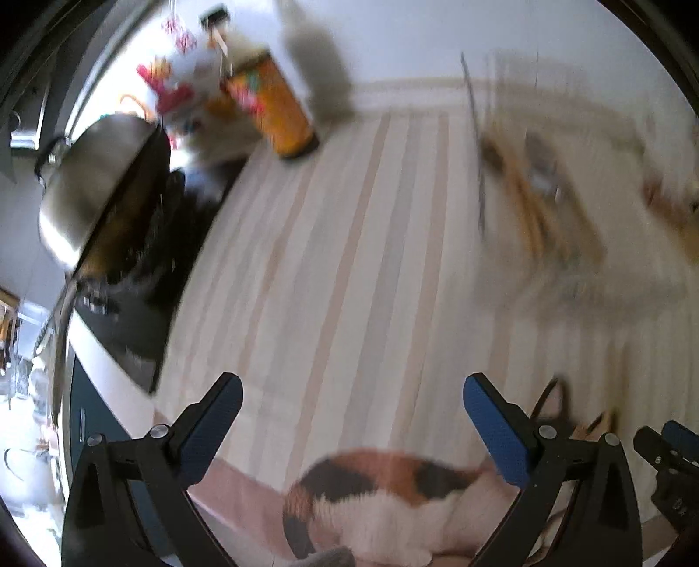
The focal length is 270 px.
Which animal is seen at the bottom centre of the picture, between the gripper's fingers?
A calico cat

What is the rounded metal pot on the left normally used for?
It is normally used for cooking food.

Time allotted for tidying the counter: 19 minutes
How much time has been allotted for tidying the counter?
19 minutes

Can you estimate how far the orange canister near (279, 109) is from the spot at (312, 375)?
distance from the spot at (312, 375) to the orange canister near (279, 109) is roughly 269 mm

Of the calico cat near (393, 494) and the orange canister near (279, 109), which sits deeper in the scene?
Of the calico cat near (393, 494) and the orange canister near (279, 109), the more remote from the camera is the orange canister.

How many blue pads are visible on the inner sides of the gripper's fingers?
Two blue pads

